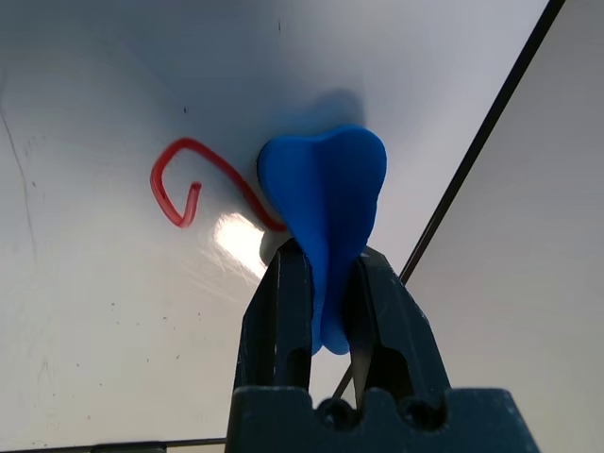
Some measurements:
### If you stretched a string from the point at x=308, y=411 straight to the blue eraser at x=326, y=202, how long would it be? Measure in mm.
58

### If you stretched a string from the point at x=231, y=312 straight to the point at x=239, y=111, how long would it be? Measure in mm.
87

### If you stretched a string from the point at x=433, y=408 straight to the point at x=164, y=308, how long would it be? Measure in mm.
110

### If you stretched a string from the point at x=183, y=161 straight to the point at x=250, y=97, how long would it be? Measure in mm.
28

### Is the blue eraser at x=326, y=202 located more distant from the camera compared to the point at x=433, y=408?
Yep.

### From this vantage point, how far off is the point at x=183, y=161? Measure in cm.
11.2

